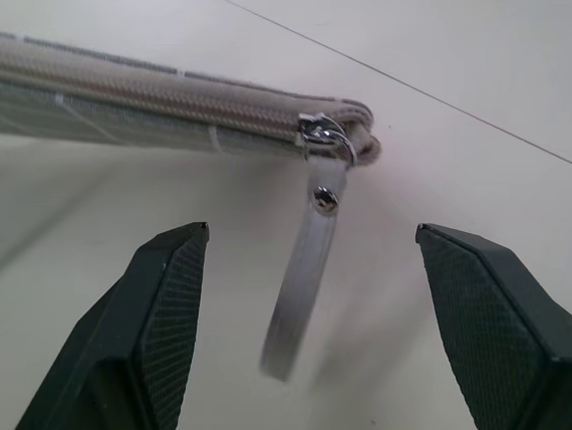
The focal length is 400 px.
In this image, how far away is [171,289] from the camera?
71mm

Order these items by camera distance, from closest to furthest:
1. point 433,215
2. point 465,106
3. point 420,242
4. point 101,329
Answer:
point 101,329 < point 420,242 < point 433,215 < point 465,106

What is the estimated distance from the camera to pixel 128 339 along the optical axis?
58 millimetres

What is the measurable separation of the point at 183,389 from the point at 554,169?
8.43 inches

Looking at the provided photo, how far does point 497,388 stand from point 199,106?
0.294 feet

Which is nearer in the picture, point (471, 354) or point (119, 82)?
point (471, 354)

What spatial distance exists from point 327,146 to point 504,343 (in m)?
0.061

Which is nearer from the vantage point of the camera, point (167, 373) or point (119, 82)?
point (167, 373)

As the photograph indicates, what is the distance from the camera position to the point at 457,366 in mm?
80

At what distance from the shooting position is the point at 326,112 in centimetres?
10.2

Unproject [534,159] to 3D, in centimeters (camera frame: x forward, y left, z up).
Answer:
(21.2, -13.3, 3.0)

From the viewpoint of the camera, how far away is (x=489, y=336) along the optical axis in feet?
0.226

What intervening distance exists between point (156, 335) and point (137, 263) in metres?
0.015

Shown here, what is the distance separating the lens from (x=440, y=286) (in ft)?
0.295

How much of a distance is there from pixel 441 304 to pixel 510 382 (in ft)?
0.085

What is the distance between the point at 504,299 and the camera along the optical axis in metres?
0.065

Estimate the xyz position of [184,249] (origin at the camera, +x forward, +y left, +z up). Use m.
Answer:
(0.081, 0.021, -0.007)

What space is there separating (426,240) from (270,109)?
5.1 cm

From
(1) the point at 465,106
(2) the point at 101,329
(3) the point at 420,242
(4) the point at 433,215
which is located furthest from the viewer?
(1) the point at 465,106

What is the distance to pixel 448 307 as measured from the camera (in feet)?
0.279

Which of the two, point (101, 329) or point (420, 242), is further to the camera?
point (420, 242)

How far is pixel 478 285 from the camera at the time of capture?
0.072m

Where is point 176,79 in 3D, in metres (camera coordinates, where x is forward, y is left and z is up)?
(0.104, 0.029, 0.036)
